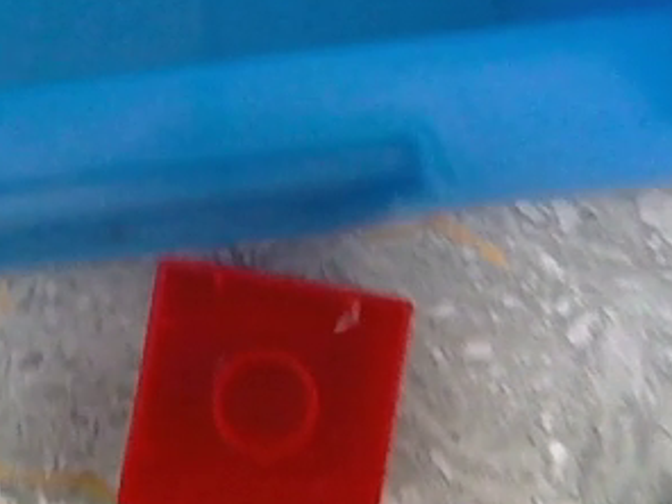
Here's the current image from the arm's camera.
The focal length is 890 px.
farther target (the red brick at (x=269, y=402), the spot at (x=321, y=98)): the red brick at (x=269, y=402)
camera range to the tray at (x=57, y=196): 77 mm
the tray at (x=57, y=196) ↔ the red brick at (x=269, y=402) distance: 44 mm
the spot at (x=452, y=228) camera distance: 136 mm
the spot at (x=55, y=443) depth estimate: 129 mm
